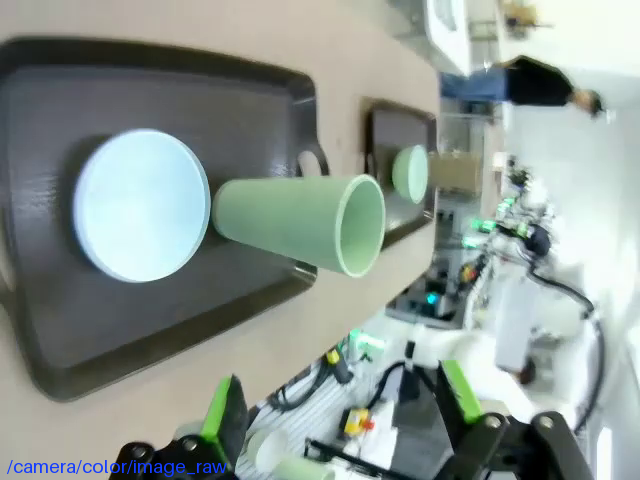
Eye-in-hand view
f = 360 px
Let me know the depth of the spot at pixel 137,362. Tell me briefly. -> Around 311 mm.
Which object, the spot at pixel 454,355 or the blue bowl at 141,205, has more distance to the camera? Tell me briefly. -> The spot at pixel 454,355 sits farther back.
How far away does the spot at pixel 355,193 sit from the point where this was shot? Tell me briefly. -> The depth is 328 mm.
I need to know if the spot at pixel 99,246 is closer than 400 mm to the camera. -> Yes.
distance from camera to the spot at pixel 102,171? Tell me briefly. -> It's about 250 mm away.
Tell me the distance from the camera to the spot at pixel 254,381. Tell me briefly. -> Around 504 mm.
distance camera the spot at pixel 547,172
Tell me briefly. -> Depth: 3150 mm.
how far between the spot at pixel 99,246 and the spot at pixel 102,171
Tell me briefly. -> About 60 mm.
